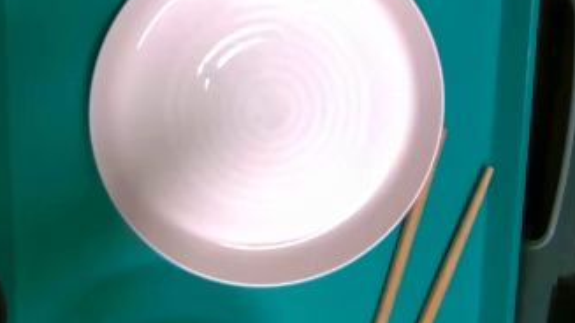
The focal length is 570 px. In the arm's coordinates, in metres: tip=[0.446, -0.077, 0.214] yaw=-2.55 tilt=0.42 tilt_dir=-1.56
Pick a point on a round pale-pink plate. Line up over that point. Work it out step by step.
Round pale-pink plate: pixel (266, 97)
Spot straight below the gripper: (180, 114)
Error right in the image ≈ 0.046 m
Error up in the image ≈ 0.009 m
Image right, in the arm's axes = (cos(yaw), sin(yaw)) = (cos(-2.55), sin(-2.55)) = (-0.830, -0.558)
Image up, in the arm's axes = (-sin(yaw), cos(yaw)) = (0.558, -0.830)
Move = error right · image right + error up · image up = 0.046 · (-0.830, -0.558) + 0.009 · (0.558, -0.830) = (-0.033, -0.033) m
Target = tip + move = (0.446, -0.077) + (-0.033, -0.033) = (0.413, -0.110) m
Length of the move = √((-0.033)² + (-0.033)²) = 0.047 m
Lined up already (within 0.02 m)? 0.047 ≥ 0.02, so no
